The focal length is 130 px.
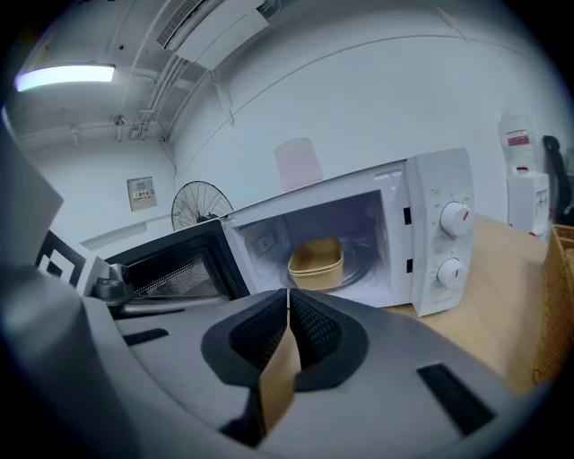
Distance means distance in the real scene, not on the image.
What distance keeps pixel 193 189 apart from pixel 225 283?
118.7 centimetres

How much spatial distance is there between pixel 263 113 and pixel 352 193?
136.6 centimetres

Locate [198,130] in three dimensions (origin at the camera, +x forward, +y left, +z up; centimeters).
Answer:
(152.7, 131.3, 141.0)

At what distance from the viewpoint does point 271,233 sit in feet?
1.501

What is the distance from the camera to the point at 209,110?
1.372 meters

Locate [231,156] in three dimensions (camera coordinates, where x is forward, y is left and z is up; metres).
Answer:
(1.297, 0.603, 0.750)

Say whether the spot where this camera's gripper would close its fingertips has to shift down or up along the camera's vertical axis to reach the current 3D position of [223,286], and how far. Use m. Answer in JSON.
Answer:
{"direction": "down", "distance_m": 0.076}

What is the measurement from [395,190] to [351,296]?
0.657 ft

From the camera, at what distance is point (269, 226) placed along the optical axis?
0.452 metres

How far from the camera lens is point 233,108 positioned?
1.198 m

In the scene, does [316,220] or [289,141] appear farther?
[316,220]

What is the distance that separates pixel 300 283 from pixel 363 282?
13.3 centimetres

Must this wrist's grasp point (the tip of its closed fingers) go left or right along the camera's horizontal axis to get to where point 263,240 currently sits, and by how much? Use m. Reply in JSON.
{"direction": "left", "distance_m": 0.071}

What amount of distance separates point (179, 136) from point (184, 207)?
179.2 centimetres

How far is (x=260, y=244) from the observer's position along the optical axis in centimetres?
40.1

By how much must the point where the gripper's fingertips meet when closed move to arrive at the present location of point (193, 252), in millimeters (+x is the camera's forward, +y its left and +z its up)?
(114, 170, 5)

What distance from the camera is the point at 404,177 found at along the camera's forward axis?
14.3 centimetres

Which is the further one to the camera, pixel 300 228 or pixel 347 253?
pixel 300 228

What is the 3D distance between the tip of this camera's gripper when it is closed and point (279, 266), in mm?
332

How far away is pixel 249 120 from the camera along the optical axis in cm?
112.3

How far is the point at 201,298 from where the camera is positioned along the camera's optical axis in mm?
226

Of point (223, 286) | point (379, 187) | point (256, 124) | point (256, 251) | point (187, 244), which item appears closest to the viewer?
point (379, 187)

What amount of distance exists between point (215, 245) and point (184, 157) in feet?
8.288

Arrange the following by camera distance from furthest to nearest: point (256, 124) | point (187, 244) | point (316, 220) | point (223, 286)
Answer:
point (256, 124) → point (316, 220) → point (223, 286) → point (187, 244)

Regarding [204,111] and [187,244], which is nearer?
[187,244]

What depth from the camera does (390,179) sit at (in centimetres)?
15.1

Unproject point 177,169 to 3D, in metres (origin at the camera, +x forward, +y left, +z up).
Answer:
(1.990, 2.056, 1.050)
